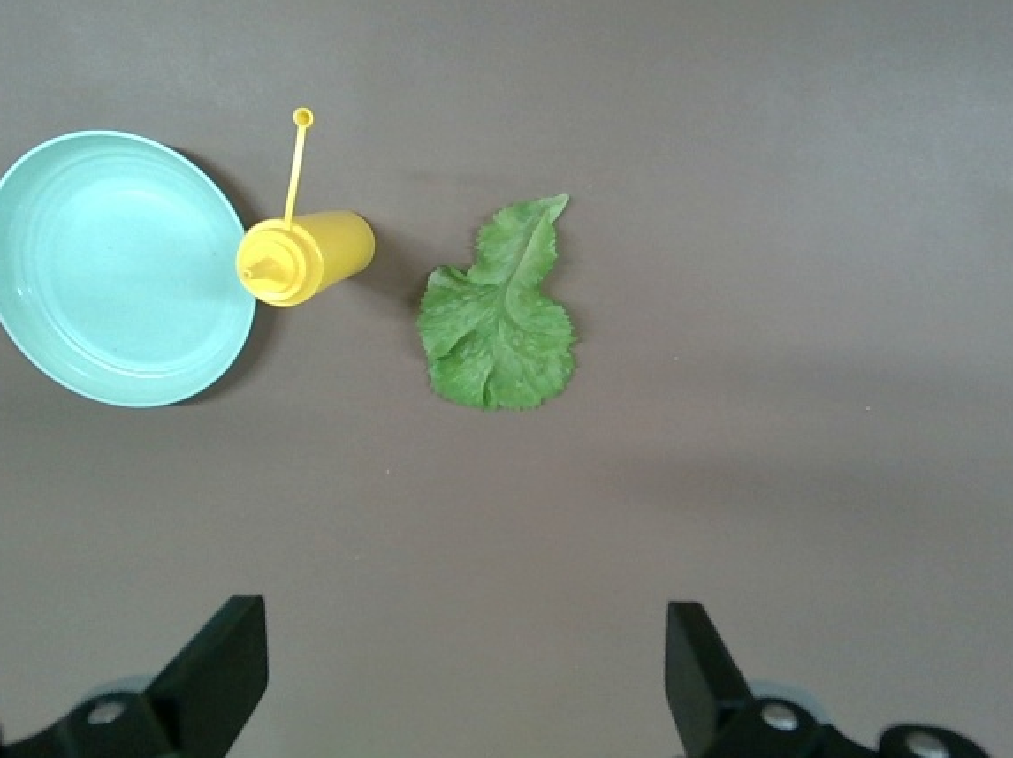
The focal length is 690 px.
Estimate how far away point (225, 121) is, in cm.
48.6
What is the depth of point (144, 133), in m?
0.489
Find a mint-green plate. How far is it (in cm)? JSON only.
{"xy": [108, 265], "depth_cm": 50.7}
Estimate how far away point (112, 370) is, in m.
0.520
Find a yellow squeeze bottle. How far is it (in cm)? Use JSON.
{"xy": [310, 257], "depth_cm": 37.0}
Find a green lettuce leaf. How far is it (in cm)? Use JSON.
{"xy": [499, 311], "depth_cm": 50.4}
